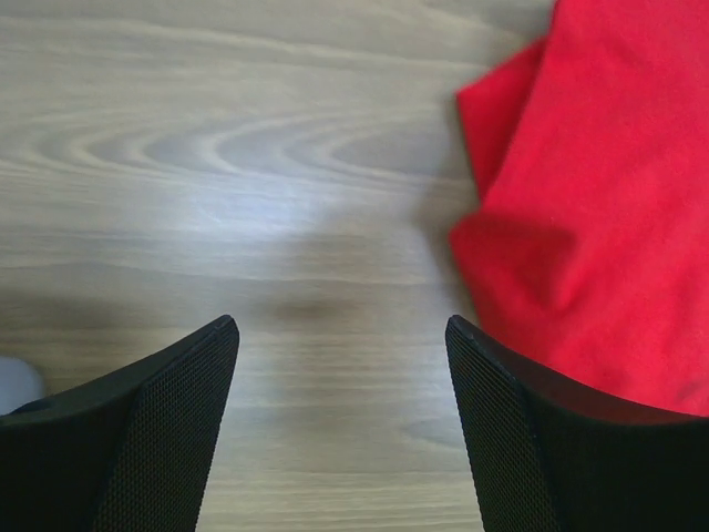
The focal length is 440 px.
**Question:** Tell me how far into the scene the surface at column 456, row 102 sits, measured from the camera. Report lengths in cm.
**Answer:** ~22.2 cm

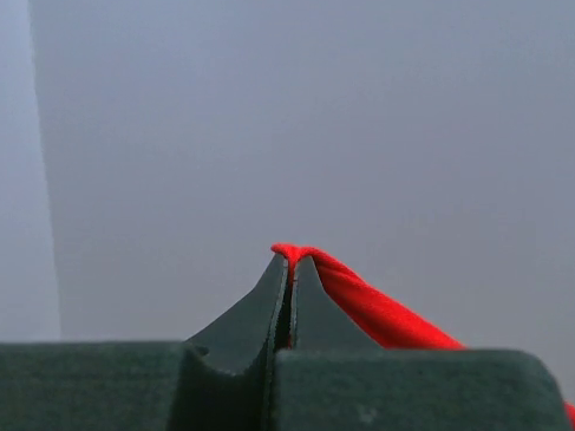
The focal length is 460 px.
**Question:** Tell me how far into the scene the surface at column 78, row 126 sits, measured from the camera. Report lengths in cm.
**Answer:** ~60.8 cm

